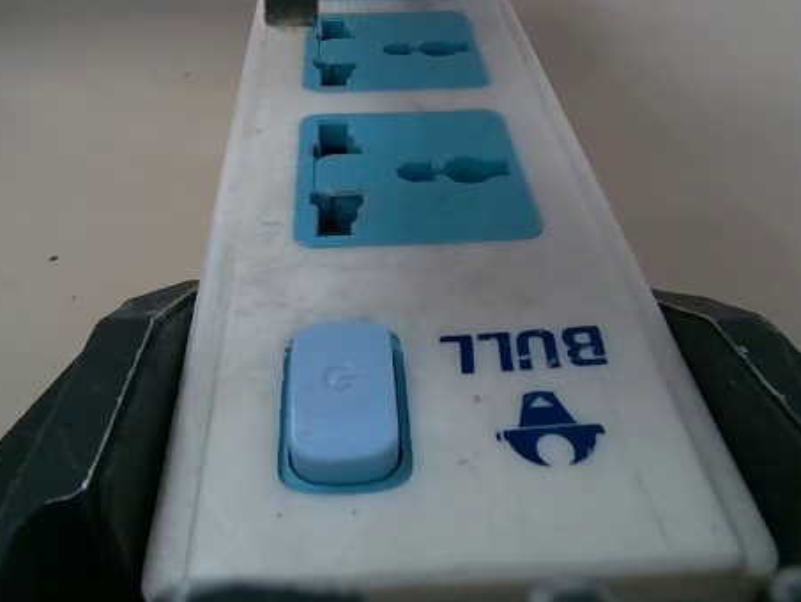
Prompt: Would 'it's to the left of the long white power strip' be a correct hint for locating the pale blue switch in this photo?
Response: yes

Prompt: The arm sets a ruler down so it separates the long white power strip from the pale blue switch. Which side of the ruler is the pale blue switch on in the image, left or right?
Response: left

